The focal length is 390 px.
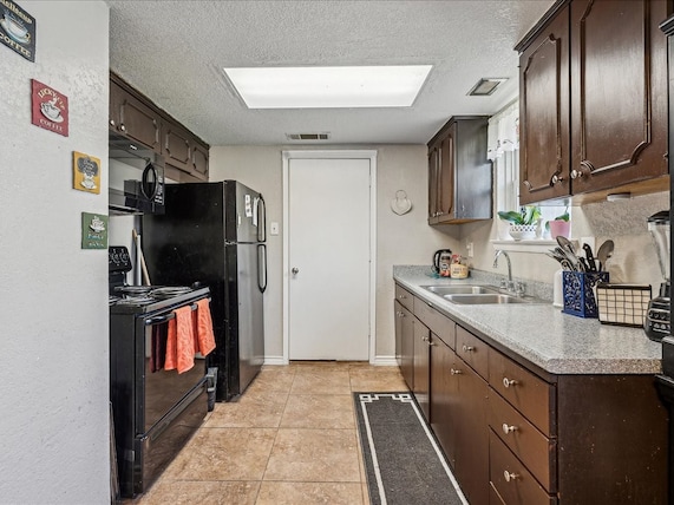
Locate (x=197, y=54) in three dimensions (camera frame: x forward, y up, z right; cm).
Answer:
(201, 102, -72)

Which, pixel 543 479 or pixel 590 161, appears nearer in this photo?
pixel 543 479

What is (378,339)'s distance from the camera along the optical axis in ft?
12.8

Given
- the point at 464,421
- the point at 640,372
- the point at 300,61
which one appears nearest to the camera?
the point at 640,372

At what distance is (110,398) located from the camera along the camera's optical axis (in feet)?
6.00

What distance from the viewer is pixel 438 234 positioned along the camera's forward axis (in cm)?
385

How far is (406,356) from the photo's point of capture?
3.20m

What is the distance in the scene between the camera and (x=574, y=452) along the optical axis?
1080 millimetres

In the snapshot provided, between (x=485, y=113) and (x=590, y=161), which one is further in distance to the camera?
(x=485, y=113)

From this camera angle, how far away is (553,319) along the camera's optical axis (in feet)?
5.46

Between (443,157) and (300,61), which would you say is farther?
(443,157)

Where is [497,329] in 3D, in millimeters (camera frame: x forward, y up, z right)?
(1447, -283, 588)

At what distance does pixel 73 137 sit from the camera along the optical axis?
1437 millimetres

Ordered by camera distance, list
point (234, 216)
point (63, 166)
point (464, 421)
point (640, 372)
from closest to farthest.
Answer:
point (640, 372)
point (63, 166)
point (464, 421)
point (234, 216)

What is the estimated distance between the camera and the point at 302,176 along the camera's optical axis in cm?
389

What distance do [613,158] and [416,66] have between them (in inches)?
54.4

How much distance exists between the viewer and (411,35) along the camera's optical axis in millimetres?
1854

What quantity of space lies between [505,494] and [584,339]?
0.60 m

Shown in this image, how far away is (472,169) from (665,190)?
5.47ft

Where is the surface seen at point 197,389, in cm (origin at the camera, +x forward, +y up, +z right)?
(249, -88, -89)

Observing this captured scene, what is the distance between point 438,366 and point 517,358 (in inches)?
38.3

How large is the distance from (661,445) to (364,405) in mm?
2046

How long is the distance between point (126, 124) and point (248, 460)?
2078 millimetres
